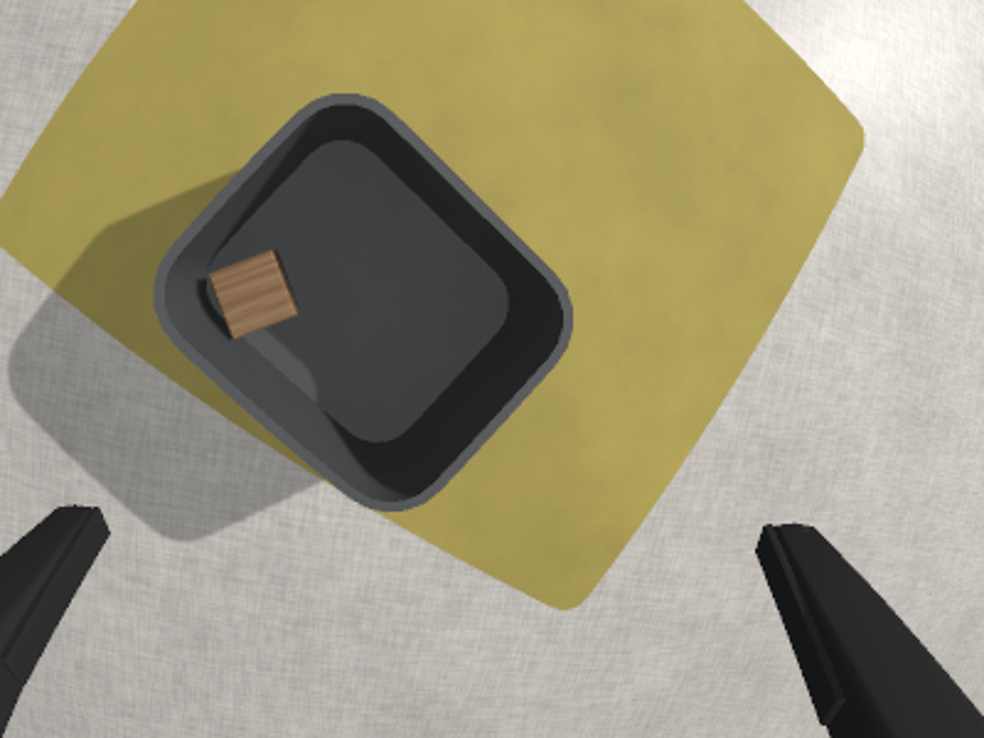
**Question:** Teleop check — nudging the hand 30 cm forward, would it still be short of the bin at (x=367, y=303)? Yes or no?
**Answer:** no

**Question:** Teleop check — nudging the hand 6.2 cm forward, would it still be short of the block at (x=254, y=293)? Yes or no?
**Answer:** yes

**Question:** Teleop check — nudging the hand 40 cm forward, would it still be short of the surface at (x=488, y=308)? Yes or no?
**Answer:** no

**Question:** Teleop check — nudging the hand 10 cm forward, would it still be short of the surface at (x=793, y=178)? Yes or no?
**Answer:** yes

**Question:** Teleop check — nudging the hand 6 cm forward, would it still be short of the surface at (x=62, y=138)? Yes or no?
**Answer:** yes

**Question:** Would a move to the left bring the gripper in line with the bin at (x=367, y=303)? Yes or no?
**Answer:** yes

